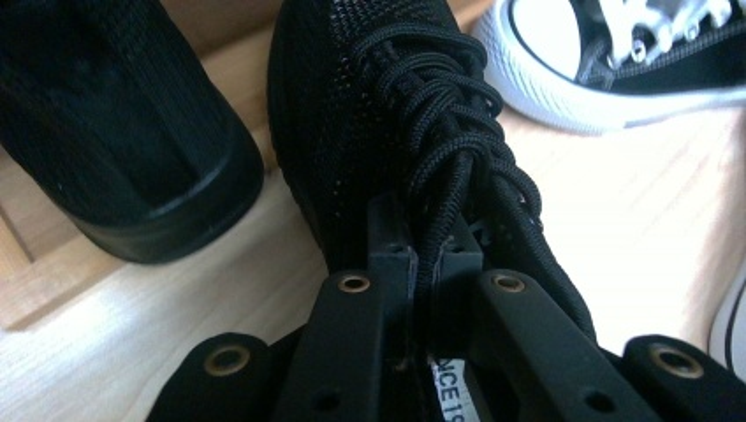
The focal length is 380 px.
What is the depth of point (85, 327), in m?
0.172
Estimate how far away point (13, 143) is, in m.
0.118
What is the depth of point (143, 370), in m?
0.170
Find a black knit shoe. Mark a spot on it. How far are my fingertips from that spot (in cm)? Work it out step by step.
Where the fingertips would meet: pixel (405, 236), depth ≈ 11.4 cm
Black knit shoe: pixel (125, 136), depth ≈ 11.3 cm
Forward = object depth - fingertip depth = 11.3 - 11.4 = -0.1 cm
Right of the fingertips ≈ -8.4 cm
Down from the fingertips ≈ -3.0 cm
Distance = √(forward² + right² + down²) = √((-0.1)² + (-8.4)² + (-3.0)²) = 8.9 cm
